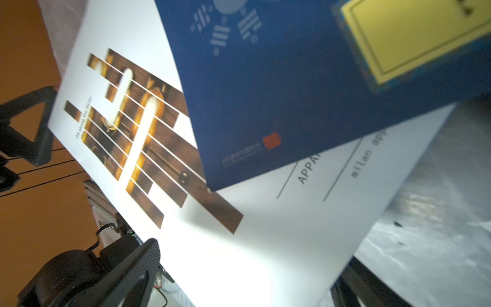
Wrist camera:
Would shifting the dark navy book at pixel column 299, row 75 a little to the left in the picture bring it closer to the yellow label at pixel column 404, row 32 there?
No.

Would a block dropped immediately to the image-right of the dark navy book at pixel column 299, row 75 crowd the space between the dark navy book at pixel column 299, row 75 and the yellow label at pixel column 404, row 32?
Yes.

